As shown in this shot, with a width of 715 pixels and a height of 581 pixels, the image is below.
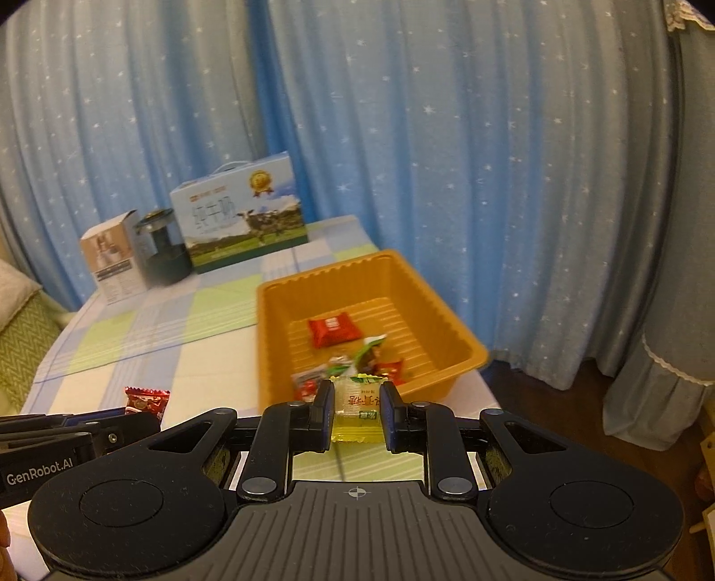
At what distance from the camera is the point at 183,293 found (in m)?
0.639

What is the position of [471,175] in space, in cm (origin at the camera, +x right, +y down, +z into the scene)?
(30.8, -35.8, 81.2)

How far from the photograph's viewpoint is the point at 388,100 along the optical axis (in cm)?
71.2

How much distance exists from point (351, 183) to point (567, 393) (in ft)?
3.674

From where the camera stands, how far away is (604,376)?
1126mm

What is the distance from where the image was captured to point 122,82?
25.84 inches

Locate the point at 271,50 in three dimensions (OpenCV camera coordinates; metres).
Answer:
(-0.212, -0.655, 0.640)

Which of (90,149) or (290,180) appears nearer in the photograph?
(290,180)

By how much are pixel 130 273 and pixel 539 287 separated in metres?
1.201

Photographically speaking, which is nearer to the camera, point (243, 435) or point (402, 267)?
point (243, 435)

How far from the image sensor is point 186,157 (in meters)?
0.835

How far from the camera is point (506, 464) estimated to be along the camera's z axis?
6.3 cm

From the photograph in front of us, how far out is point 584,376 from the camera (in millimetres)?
1153

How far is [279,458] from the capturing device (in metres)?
0.066

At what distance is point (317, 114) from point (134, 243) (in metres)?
0.544

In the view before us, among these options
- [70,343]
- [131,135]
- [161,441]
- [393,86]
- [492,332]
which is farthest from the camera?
[492,332]

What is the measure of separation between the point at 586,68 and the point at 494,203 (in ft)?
1.688

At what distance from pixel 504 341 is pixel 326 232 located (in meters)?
0.842

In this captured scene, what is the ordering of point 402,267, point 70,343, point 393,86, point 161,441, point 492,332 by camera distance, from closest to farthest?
point 161,441 → point 402,267 → point 70,343 → point 393,86 → point 492,332

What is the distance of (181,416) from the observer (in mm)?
366

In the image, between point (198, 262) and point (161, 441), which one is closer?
point (161, 441)

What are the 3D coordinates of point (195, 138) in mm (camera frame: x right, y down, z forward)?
(-479, -510, 825)

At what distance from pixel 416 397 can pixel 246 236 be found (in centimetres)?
54.7
